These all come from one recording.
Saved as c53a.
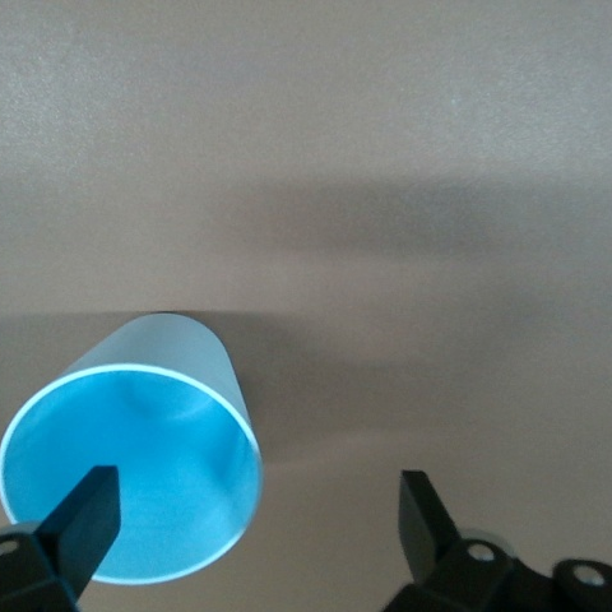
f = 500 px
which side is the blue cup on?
Left.
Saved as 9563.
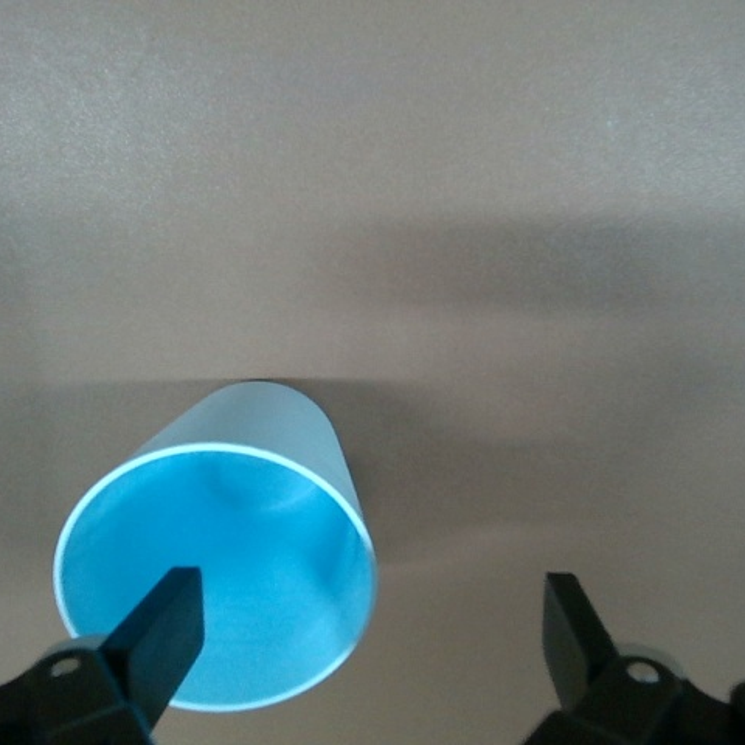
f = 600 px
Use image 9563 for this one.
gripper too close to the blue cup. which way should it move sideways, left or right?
Right.
